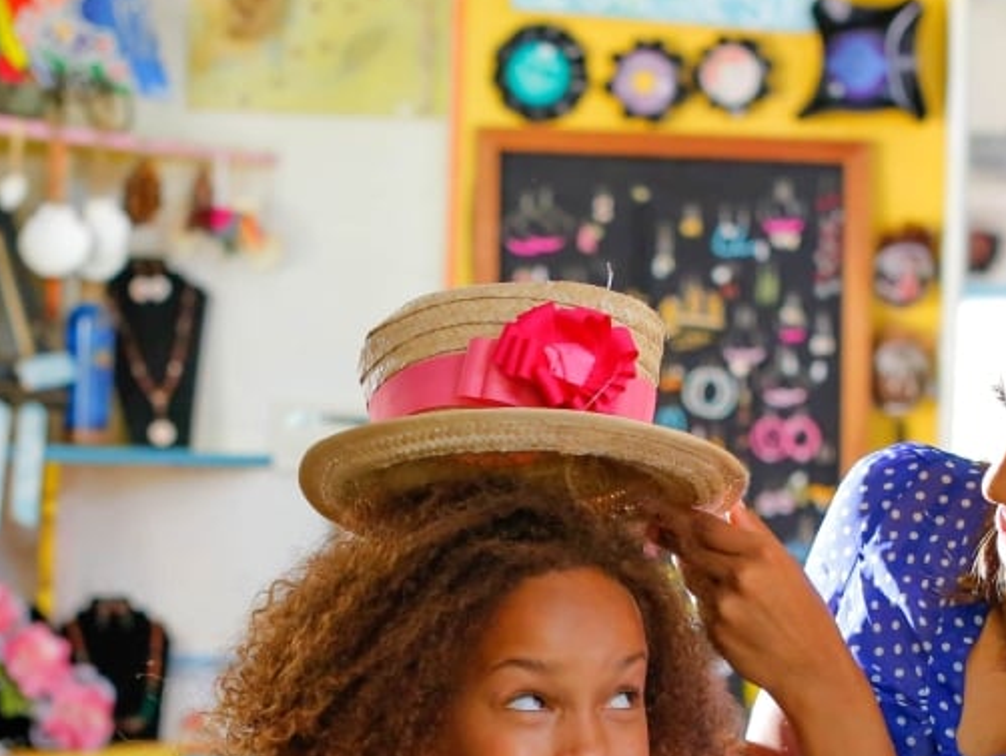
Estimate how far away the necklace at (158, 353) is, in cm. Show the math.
Endpoints: (160, 261), (138, 444)
Real span ≈ 30.3 cm
Span in pixels = √((160 − 138)² + (444 − 261)²) = 184 px
Focal length ≈ 2320 px
Depth = focal length × real span ÷ span in pixels = 2320 × 30.3 ÷ 184 = 382.0 cm
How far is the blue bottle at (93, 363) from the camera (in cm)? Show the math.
Endpoints: (90, 302), (89, 442)
Real span ≈ 22.7 cm
Span in pixels = √((90 − 89)² + (442 − 302)²) = 140 px
Depth = focal length × real span ÷ span in pixels = 2320 × 22.7 ÷ 140 = 376.2 cm
